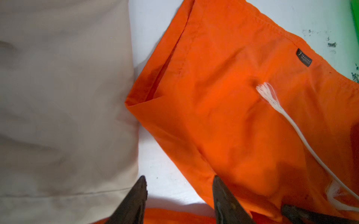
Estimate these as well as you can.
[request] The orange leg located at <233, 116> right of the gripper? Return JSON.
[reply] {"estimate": true}
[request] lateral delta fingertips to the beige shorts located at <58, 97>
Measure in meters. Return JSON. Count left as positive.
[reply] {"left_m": 0.112}
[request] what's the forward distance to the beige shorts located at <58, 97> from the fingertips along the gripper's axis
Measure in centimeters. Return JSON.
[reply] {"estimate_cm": 5.1}
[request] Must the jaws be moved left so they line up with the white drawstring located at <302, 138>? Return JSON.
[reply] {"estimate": false}
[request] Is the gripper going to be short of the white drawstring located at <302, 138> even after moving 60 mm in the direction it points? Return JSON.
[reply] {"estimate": true}
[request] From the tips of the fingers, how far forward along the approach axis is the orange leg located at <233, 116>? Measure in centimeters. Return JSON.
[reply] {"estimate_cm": 9.2}
